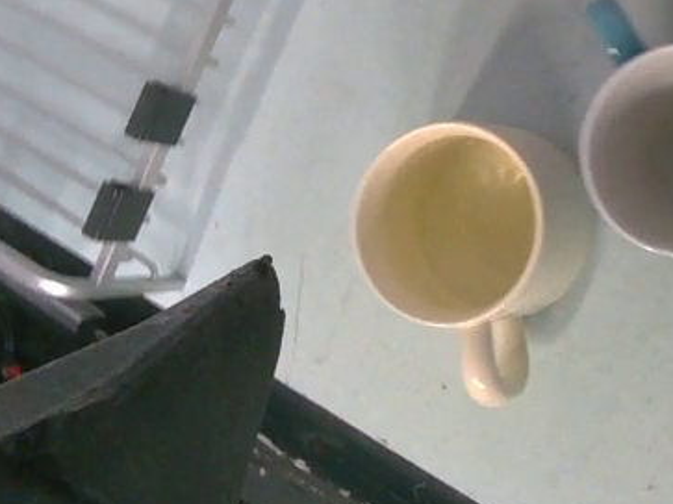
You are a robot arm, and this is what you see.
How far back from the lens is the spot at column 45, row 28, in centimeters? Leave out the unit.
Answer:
57.0
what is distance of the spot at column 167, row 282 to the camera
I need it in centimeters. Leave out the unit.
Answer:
51.2
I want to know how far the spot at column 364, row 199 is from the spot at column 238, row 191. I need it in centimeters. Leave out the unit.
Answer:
15.1
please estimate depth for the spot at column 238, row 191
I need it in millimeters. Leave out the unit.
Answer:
503
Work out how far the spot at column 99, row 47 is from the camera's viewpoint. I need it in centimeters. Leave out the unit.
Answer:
54.9
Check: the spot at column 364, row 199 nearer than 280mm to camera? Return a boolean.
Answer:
False
